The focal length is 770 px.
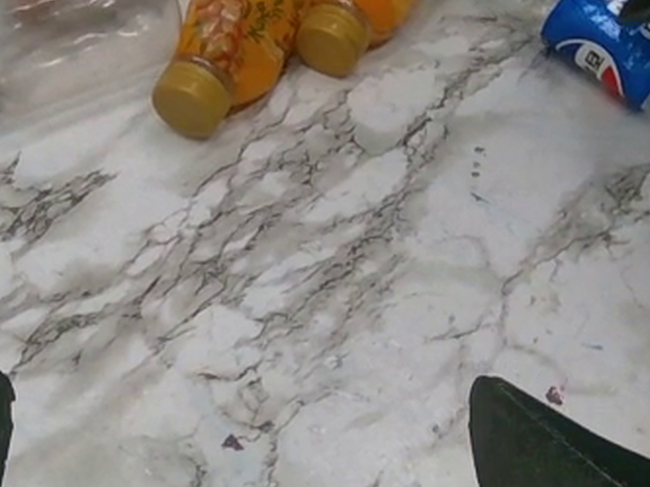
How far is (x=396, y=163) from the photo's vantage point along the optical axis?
0.443 meters

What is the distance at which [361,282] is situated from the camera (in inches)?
15.52

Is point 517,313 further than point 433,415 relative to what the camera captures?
Yes

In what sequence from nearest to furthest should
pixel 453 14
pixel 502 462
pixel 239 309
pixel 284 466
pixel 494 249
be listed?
pixel 502 462 → pixel 284 466 → pixel 239 309 → pixel 494 249 → pixel 453 14

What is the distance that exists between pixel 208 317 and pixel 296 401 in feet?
0.202

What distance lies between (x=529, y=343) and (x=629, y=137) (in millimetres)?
163

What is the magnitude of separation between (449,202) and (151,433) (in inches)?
8.01

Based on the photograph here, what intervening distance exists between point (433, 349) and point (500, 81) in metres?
0.197

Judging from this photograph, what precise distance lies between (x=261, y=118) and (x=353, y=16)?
0.258ft

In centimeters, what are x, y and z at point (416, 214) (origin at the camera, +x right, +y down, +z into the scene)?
(4.9, -1.5, 42.3)

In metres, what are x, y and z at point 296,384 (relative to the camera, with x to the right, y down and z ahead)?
(-0.014, 0.066, 0.357)

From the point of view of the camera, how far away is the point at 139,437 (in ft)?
1.101

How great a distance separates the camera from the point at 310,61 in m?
0.476

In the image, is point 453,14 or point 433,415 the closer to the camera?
point 433,415

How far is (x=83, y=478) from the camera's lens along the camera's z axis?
1.058 ft

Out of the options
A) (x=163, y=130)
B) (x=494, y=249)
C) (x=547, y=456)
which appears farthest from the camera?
(x=163, y=130)

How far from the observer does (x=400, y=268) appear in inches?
15.79

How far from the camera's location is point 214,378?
0.356 meters

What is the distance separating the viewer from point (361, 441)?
13.55 inches

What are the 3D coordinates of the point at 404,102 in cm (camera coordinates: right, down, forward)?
(4.7, -8.4, 47.3)

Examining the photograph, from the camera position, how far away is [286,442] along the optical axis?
0.340 metres

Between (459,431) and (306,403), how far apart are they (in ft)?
0.233

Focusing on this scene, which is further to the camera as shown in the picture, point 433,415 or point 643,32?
point 643,32
